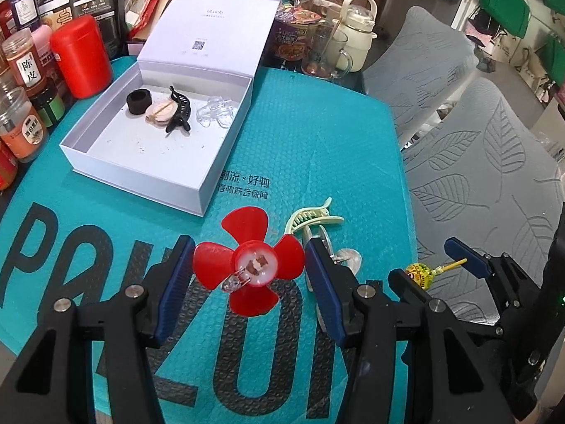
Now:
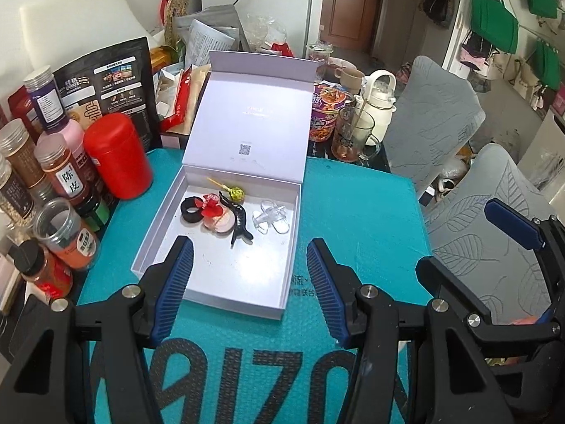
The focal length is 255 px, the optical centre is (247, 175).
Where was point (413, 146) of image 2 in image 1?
[399, 89]
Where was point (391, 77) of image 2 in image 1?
[372, 4]
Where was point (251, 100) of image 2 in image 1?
[214, 5]
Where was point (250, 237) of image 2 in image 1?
[187, 129]
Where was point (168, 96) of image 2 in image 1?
[138, 7]
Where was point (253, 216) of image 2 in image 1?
[197, 111]
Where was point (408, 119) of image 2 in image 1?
[396, 64]
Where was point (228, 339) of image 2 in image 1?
[140, 231]
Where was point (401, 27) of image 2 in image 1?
[410, 0]
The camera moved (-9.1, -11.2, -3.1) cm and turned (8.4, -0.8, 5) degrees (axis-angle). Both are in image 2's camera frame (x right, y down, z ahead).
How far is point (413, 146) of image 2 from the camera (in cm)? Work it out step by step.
Match in image 1: (399, 89)
Lens distortion: too large to triangulate
Depth by eye ≈ 71.1 cm
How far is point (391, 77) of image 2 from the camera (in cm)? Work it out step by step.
Match in image 1: (372, 4)
Lens distortion: too large to triangulate
Depth by eye ≈ 52.1 cm
